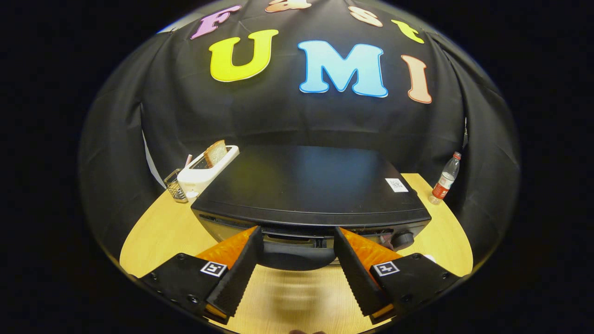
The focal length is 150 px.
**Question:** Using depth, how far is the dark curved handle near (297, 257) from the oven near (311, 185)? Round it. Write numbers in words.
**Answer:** Ten centimetres

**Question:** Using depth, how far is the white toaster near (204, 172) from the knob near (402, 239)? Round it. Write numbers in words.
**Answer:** Thirty-seven centimetres

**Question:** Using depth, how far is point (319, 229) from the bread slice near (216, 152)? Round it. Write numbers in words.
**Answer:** Thirty-four centimetres

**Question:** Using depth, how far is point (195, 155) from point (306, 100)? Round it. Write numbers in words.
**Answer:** Fifty-six centimetres

